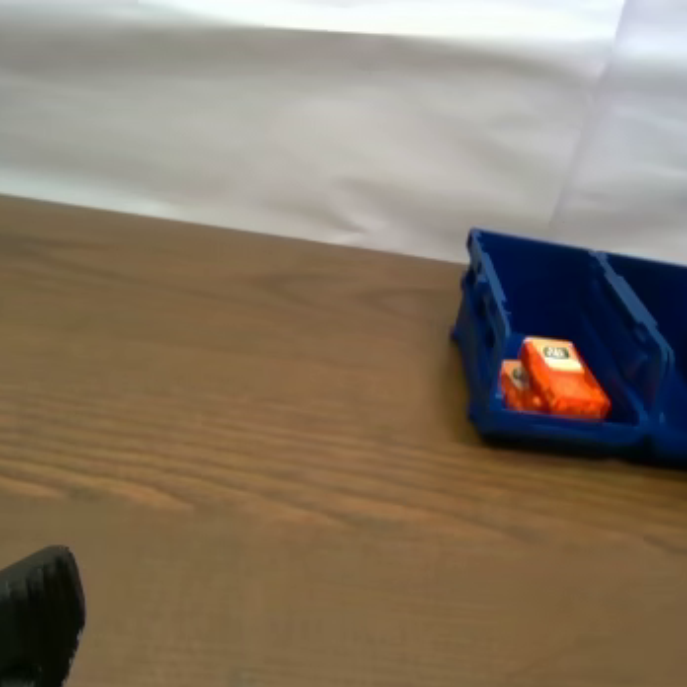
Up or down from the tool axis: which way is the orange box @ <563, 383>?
down
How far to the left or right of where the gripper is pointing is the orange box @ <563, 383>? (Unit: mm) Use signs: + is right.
+94
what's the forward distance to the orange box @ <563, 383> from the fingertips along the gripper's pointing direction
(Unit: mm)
272
